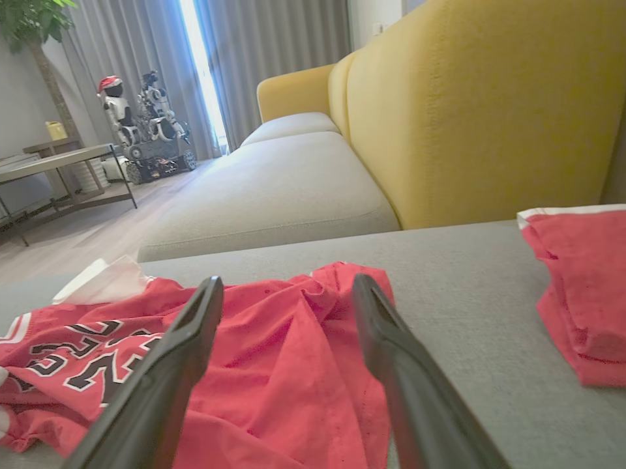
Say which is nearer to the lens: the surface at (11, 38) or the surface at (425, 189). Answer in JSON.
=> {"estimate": "surface at (425, 189)"}
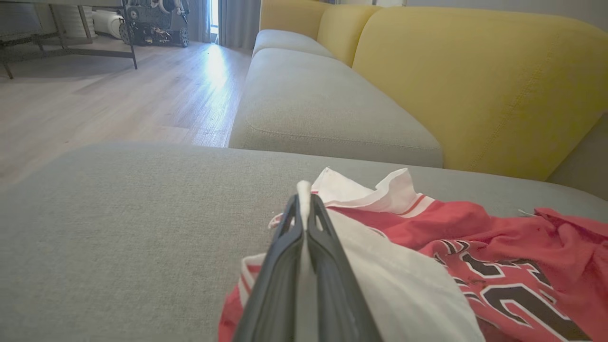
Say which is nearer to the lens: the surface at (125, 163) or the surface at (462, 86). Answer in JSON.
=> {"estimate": "surface at (125, 163)"}
